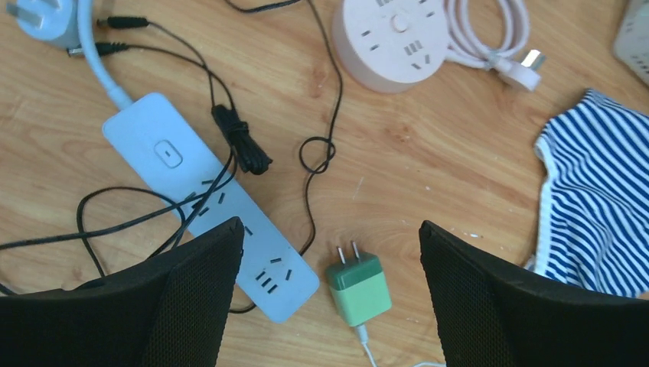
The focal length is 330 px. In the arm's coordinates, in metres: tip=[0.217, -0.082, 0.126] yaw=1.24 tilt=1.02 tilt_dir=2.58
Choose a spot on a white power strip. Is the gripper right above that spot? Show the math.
White power strip: pixel (149, 134)
Where the gripper would land: (278, 223)
Offset right in the picture ≈ -0.090 m
Offset up in the picture ≈ 0.055 m
Picture right, in the arm's axes = (cos(yaw), sin(yaw)) = (cos(1.24), sin(1.24)) = (0.325, 0.946)
Picture up, in the arm's axes = (-sin(yaw), cos(yaw)) = (-0.946, 0.325)
Move = offset right × picture right + offset up × picture up = -0.090 × (0.325, 0.946) + 0.055 × (-0.946, 0.325) = (-0.081, -0.067) m
Target = tip + move = (0.217, -0.082) + (-0.081, -0.067) = (0.136, -0.149) m
Length of the move = √((-0.081)² + (-0.067)²) = 0.105 m
Lined up (within 0.02 m)? 0.105 ≥ 0.02, so no
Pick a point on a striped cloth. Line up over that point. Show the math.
Striped cloth: pixel (591, 148)
Where the gripper would land: (278, 223)
Offset right in the picture ≈ 0.347 m
Offset up in the picture ≈ 0.089 m
Picture right, in the arm's axes = (cos(yaw), sin(yaw)) = (cos(1.24), sin(1.24)) = (0.325, 0.946)
Picture up, in the arm's axes = (-sin(yaw), cos(yaw)) = (-0.946, 0.325)
Move = offset right × picture right + offset up × picture up = 0.347 × (0.325, 0.946) + 0.089 × (-0.946, 0.325) = (0.029, 0.357) m
Target = tip + move = (0.217, -0.082) + (0.029, 0.357) = (0.246, 0.275) m
Length of the move = √(0.029² + 0.357²) = 0.358 m
Lined up already (within 0.02 m)? 0.358 ≥ 0.02, so no
